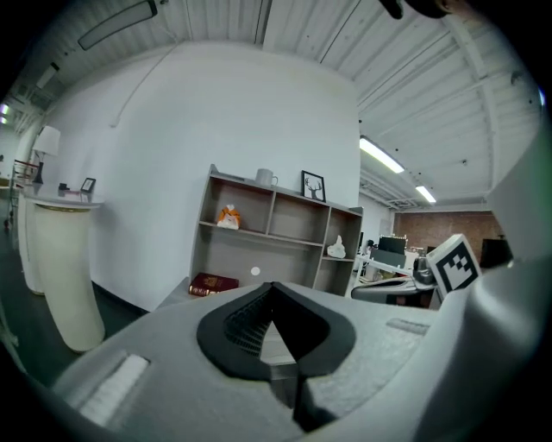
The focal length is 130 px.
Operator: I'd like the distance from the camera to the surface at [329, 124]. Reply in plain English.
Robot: Depth: 0.824 meters.
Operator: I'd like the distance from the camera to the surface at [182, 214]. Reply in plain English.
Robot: Depth: 0.616 meters.
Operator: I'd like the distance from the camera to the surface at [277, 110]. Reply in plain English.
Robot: Depth: 0.732 meters.
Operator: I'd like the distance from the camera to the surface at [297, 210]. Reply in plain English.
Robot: Depth: 0.757 meters.
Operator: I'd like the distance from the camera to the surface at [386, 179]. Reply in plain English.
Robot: Depth: 2.954 meters.
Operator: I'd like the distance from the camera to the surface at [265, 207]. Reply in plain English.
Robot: Depth: 0.718 meters.
